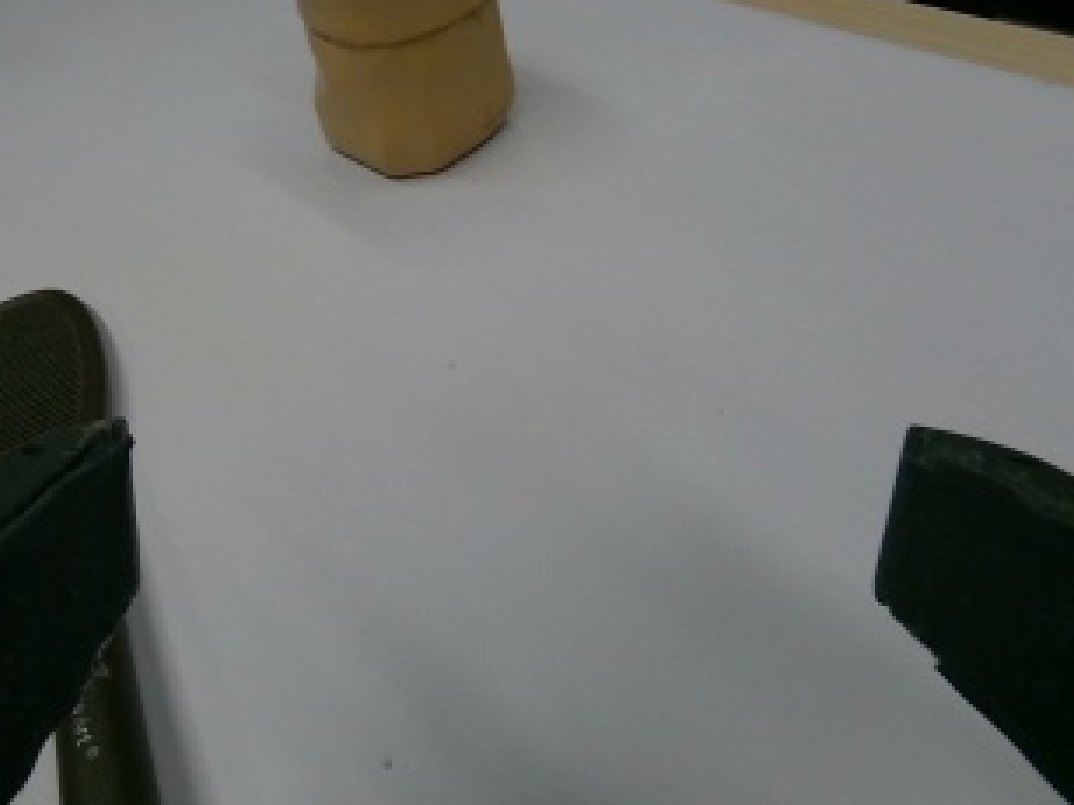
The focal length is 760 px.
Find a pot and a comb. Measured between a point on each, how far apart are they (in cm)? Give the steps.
Pot: pixel (407, 61), depth ≈ 27.7 cm
Comb: pixel (29, 372), depth ≈ 25.6 cm
Gap in the image plane ≈ 17.1 cm
Depth gap = 27.7 - 25.6 = 2.1 cm
Distance = √(gap in the image plane² + depth gap²) = √(17.1² + 2.1²) = 17.2 cm
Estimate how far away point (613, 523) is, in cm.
20.3
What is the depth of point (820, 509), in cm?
19.8
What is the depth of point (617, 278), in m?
0.262
